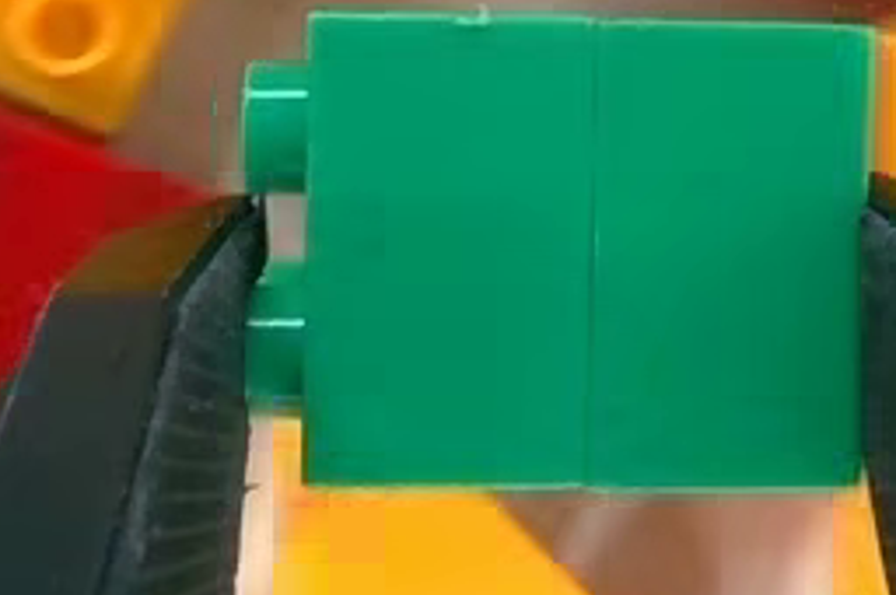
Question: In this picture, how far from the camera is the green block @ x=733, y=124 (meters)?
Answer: 0.094

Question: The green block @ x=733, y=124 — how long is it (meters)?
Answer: 0.031

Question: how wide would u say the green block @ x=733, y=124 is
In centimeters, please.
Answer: 1.8

